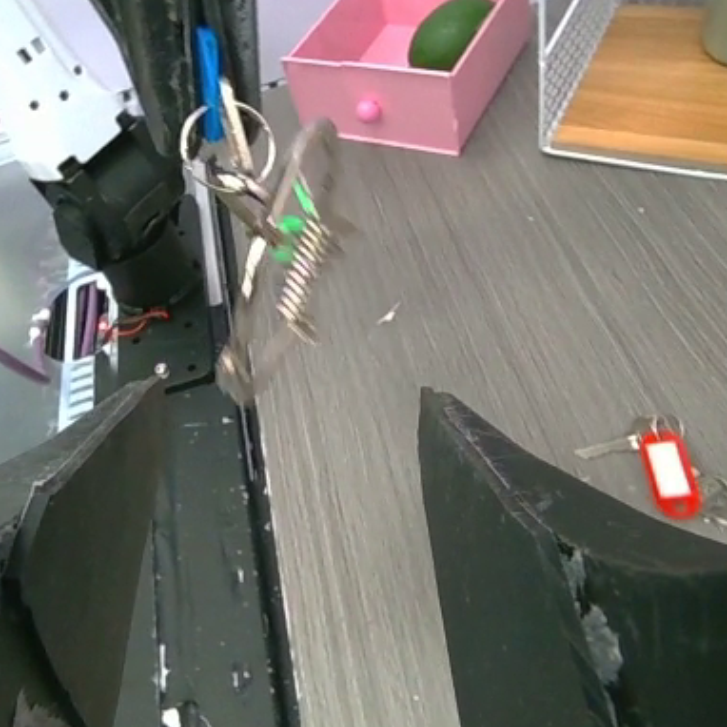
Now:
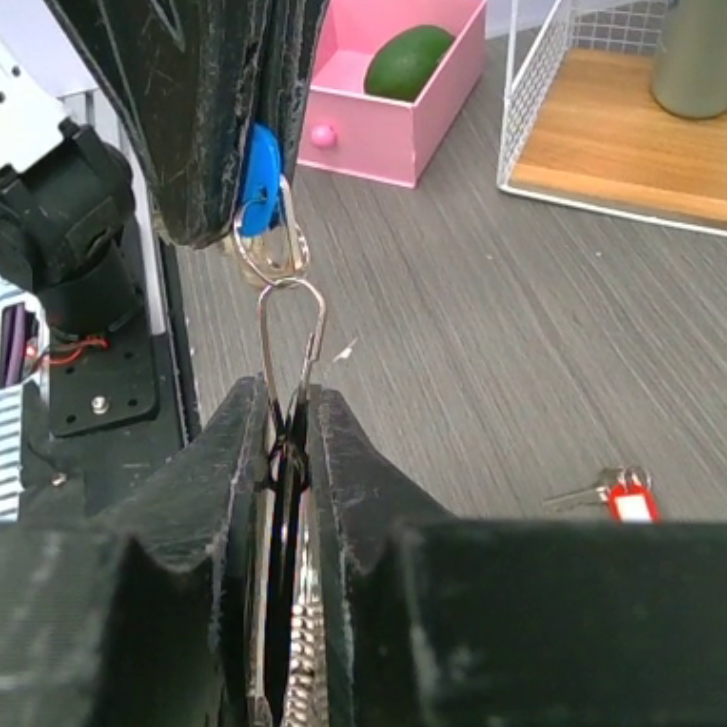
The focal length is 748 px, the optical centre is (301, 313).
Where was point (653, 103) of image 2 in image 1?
[704, 55]
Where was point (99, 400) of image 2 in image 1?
[162, 366]
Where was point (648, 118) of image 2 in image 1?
[697, 71]
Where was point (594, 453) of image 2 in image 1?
[628, 404]
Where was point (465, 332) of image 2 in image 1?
[504, 291]
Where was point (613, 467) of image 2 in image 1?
[646, 416]
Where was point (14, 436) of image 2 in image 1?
[88, 401]
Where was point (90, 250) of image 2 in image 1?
[146, 229]
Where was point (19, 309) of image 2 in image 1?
[92, 287]
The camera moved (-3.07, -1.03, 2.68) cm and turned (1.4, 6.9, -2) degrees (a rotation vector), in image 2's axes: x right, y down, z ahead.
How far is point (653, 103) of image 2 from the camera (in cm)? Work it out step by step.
Same point in image 1: (704, 55)
Lens distortion: small
Without the rotation = (704, 55) rotated by (-1.4, -6.9, 2) degrees = (600, 101)
Parallax in x = 600 - 653 = -53 px
Pixels from centre = 600 - 301 = 299 px
Depth = (focal length * move right - pixels from centre * move ahead) / parallax = (748 * (-3.07) - 299 * 2.68) / (-53) = (-2296.36 - 801.32) / (-53) = -3097.68 / (-53) = 58.4 cm
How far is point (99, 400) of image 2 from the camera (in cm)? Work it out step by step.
Same point in image 1: (162, 366)
Lens distortion: small
Without the rotation = (162, 366) rotated by (-1.4, -6.9, 2) degrees = (64, 380)
Parallax in x = 64 - 99 = -35 px
Pixels from centre = 64 - 301 = -237 px
Depth = (focal length * move right - pixels from centre * move ahead) / parallax = (748 * (-3.07) - (-237) * 2.68) / (-35) = (-2296.36 - (-635.16)) / (-35) = -1661.2 / (-35) = 47.5 cm
